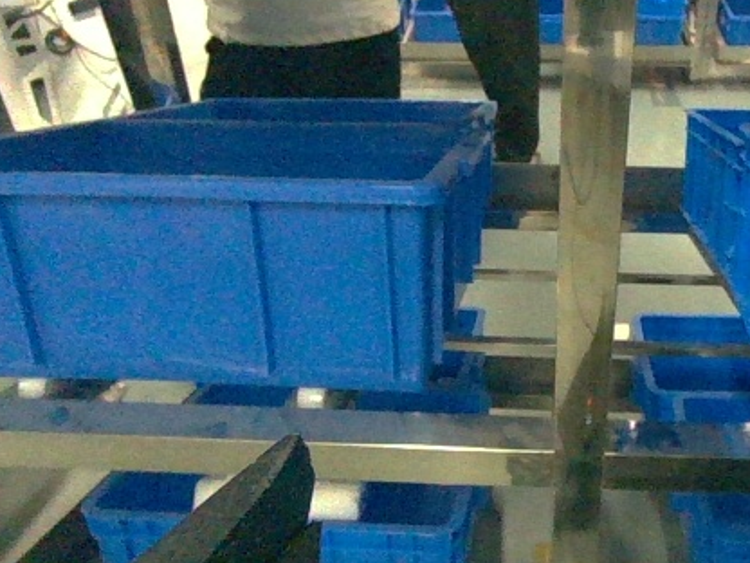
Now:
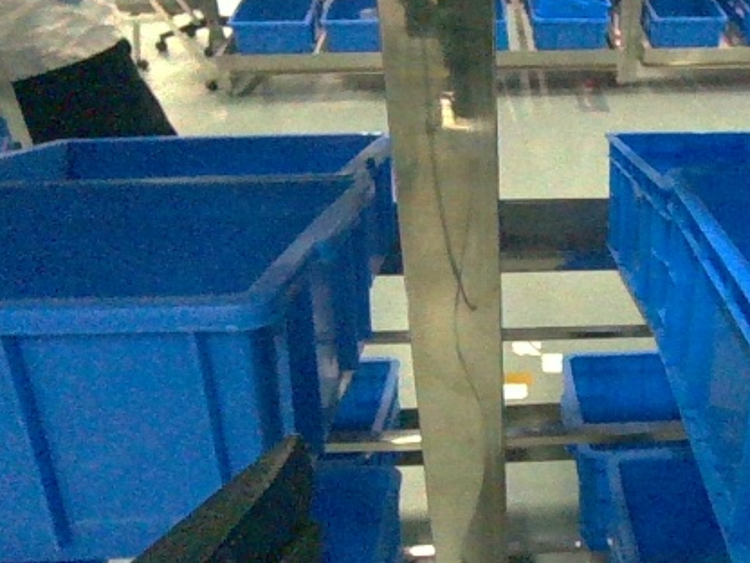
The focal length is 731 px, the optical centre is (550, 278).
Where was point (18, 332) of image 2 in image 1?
[259, 199]
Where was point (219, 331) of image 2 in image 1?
[401, 205]
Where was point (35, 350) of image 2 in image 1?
[267, 215]
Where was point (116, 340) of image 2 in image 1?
[326, 211]
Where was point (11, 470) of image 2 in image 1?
[240, 309]
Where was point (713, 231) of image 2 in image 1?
out of view
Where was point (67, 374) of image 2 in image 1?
[289, 236]
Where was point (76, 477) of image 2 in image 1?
[284, 319]
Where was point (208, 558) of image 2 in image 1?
on the gripper
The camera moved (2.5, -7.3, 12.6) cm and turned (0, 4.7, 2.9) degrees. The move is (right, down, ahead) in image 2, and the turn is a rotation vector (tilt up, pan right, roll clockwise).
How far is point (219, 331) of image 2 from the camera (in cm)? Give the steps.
Match in image 1: (401, 205)
Lens distortion: small
With the camera's turn undone = (401, 205) rotated by (0, -4.7, -2.9) degrees = (334, 213)
Disparity in y = 213 − 331 = -118 px
Pixels from centre = 213 − 278 = -65 px
Depth = (focal length × move down − pixels from centre × move ahead) ÷ disparity = (731 × (-7.3) − (-65) × 12.6) ÷ (-118) = (-5336.3 − (-819)) ÷ (-118) = -4517.3 ÷ (-118) = 38.3 cm
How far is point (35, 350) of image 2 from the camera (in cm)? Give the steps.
Match in image 1: (267, 215)
Lens distortion: small
With the camera's turn undone = (267, 215) rotated by (0, -4.7, -2.9) degrees = (193, 229)
Disparity in x = 193 − 35 = 158 px
Pixels from centre = 193 − 550 = -357 px
Depth = (focal length × move right − pixels from centre × move ahead) ÷ disparity = (731 × 2.5 − (-357) × 12.6) ÷ 158 = (1827.5 − (-4498.2)) ÷ 158 = 6325.7 ÷ 158 = 40.0 cm
